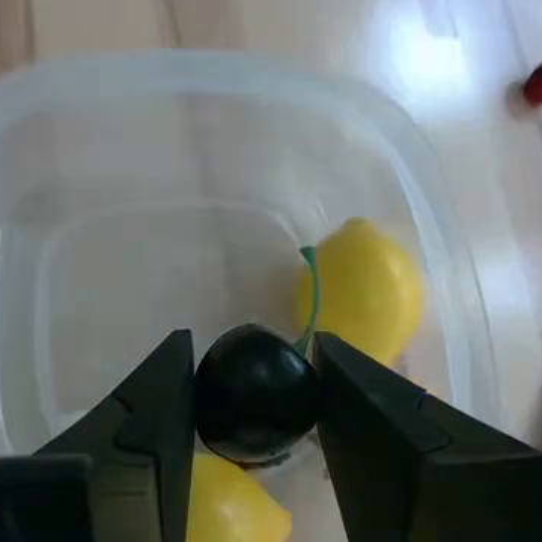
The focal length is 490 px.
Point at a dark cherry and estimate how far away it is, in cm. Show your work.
Pixel: (258, 393)
Edge pixels: (205, 443), (297, 351)
Span in pixels = sqrt((297 - 205)^2 + (443 - 351)^2) = 130 px
Real span: about 2.5 cm
Distance = focal length * real span / span in pixels = 490 * 2.5 / 130 = 9.4 cm
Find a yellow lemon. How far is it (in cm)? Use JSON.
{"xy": [372, 283], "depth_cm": 16.7}
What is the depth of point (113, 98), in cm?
18.9
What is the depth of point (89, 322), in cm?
17.0
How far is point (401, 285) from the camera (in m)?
0.171
